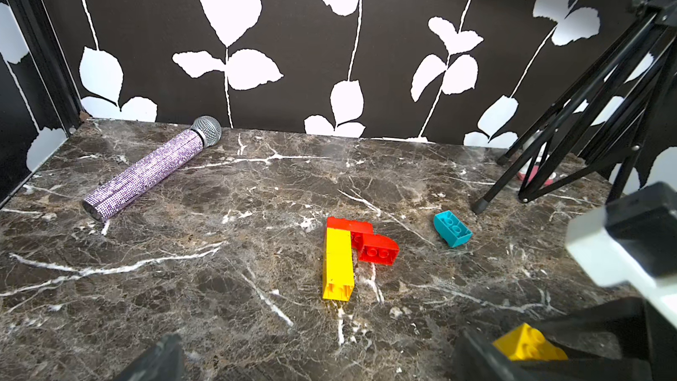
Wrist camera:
### sideways move needed to align with the microphone?
Left by 23.6 cm.

### In the direction the gripper is pointing, how far off is the microphone?
29.9 cm.

